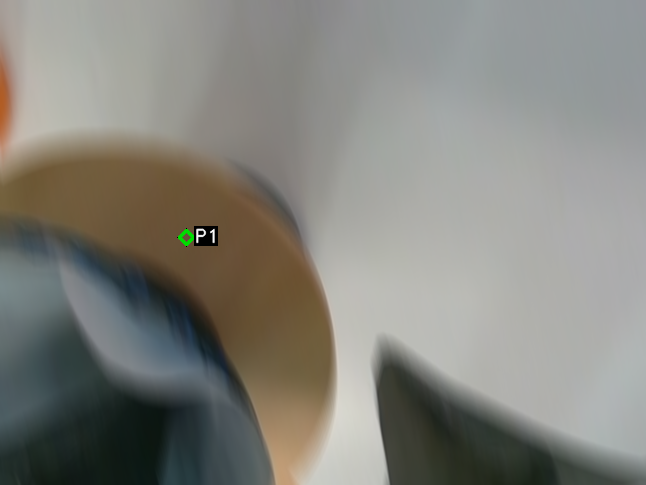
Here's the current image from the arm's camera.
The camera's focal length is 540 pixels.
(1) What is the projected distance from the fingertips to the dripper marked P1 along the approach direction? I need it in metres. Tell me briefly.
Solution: Around 0.020 meters forward.
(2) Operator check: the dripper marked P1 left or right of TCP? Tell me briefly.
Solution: Left, as far as I can tell.
